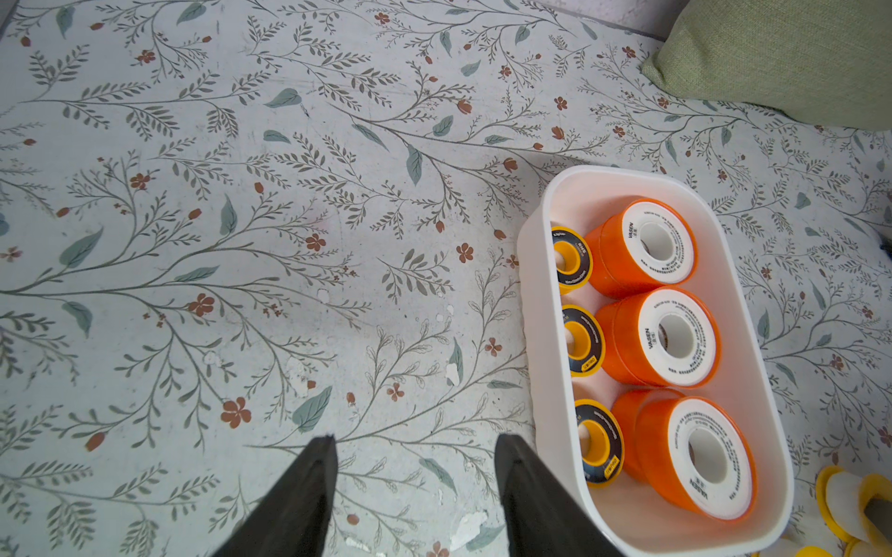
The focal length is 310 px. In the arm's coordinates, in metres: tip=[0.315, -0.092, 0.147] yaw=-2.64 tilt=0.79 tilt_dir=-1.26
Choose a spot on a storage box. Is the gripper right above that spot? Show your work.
Storage box: at (530, 298)
Going straight down, the gripper lands at: (388, 411)
Gap right in the image ~ 0.110 m
Gap up in the image ~ 0.079 m
Image right, in the arm's axes = (cos(yaw), sin(yaw)) = (cos(-2.64), sin(-2.64)) = (-0.877, -0.481)
Image up, in the arm's axes = (-sin(yaw), cos(yaw)) = (0.481, -0.877)
Move = gap right * image right + gap up * image up = 0.110 * (-0.877, -0.481) + 0.079 * (0.481, -0.877) = (-0.058, -0.122) m
Goal = tip + move = (0.315, -0.092) + (-0.058, -0.122) = (0.257, -0.214) m
Length of the move = sqrt((-0.058)**2 + (-0.122)**2) = 0.135 m
Lined up (within 0.02 m)? 0.135 >= 0.02, so no
